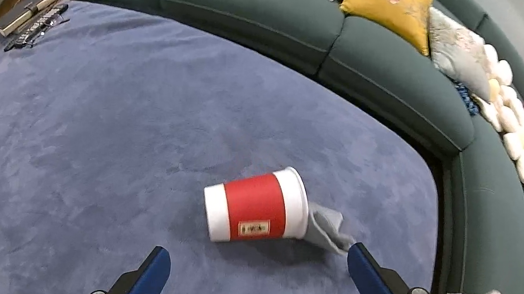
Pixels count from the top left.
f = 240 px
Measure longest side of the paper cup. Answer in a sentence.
It comes to about 9.0 cm.

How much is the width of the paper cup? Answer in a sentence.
My estimate is 5.7 cm.

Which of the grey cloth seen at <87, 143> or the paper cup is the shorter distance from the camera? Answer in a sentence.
That's the paper cup.

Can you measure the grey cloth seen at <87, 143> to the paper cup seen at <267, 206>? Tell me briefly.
Best guess: 23.7 cm.

